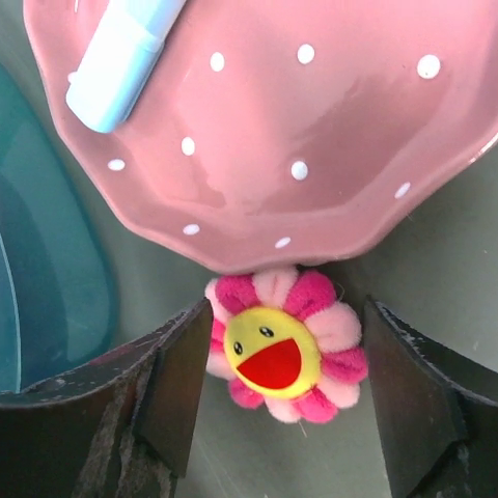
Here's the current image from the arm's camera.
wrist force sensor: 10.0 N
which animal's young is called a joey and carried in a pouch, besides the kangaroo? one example wallaby
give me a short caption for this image Gripper over a smiling flower plush
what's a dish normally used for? holding or serving food
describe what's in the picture A pink smiling flower plush sits between two dark gripper fingers, next to a pink polka-dot dish holding a pale blue tube-like item, with a teal object at the left.
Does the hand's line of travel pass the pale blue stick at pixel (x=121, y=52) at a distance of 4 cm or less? no
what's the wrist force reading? 10.0 N
